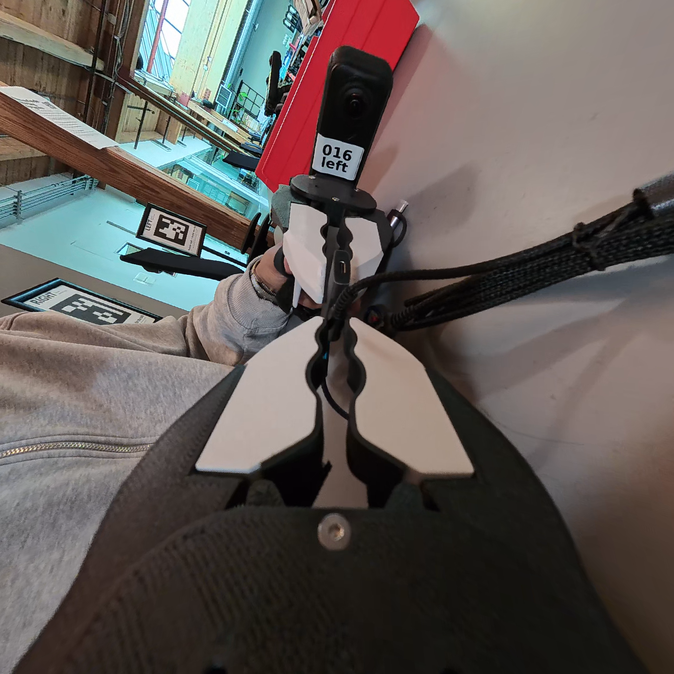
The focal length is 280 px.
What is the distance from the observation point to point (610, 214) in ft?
0.308

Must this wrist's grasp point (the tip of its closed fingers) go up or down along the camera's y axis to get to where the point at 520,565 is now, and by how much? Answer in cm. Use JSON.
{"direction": "down", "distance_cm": 4.5}

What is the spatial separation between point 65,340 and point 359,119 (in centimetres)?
39.2

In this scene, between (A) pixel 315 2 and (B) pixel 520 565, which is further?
(A) pixel 315 2

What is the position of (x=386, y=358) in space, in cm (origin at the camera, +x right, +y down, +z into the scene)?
(1.8, 0.8, 10.2)

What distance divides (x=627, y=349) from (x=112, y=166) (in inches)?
84.59

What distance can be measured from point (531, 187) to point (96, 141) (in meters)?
2.135

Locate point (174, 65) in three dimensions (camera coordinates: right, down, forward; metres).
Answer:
(-2.779, -4.644, 4.830)

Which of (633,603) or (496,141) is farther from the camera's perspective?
(496,141)

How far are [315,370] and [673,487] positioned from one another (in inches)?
4.18

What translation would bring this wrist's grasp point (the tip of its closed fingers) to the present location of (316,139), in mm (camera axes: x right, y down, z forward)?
(-16, -149, 78)

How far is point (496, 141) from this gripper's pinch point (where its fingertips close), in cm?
16.0

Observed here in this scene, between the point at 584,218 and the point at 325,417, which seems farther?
the point at 325,417

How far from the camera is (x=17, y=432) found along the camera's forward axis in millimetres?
237

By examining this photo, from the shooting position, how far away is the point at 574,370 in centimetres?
10.4

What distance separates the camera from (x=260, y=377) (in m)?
0.091

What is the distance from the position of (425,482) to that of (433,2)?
559 mm

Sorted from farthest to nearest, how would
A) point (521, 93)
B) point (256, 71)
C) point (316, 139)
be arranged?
1. point (256, 71)
2. point (316, 139)
3. point (521, 93)

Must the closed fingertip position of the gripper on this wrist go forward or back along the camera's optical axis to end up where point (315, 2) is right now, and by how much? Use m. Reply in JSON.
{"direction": "forward", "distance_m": 0.653}

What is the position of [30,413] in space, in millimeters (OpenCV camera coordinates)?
(-274, 69, 253)

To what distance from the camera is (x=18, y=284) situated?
322.4 cm

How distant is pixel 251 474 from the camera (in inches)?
2.50

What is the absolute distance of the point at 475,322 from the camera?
14.7cm

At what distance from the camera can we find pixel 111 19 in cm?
402.0

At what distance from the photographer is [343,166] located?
0.239 meters

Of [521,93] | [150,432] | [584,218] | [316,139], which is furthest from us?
[150,432]

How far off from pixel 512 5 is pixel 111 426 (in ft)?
1.606
